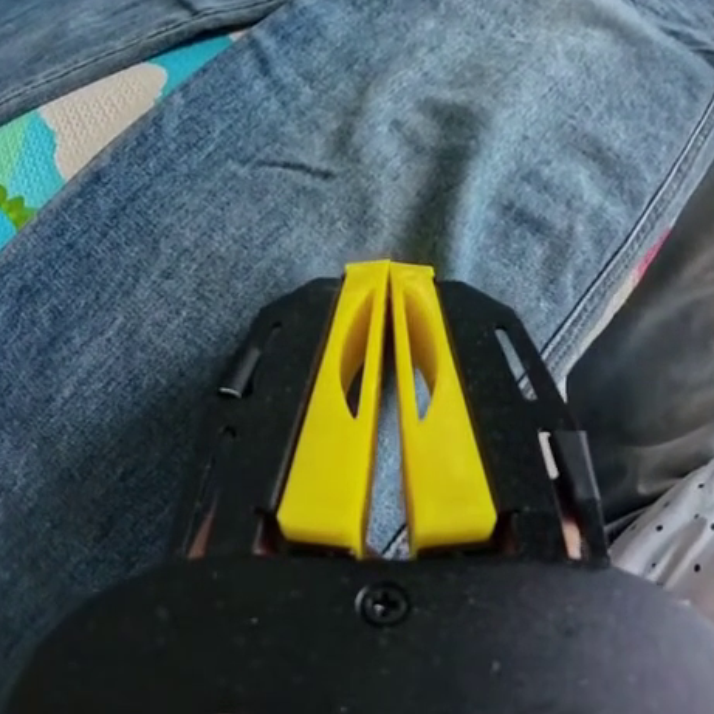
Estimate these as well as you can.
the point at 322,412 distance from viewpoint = 3.3 inches.
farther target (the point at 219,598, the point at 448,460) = The point at 448,460.
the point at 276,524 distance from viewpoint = 2.8 inches.
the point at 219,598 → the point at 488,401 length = 2.3 inches.
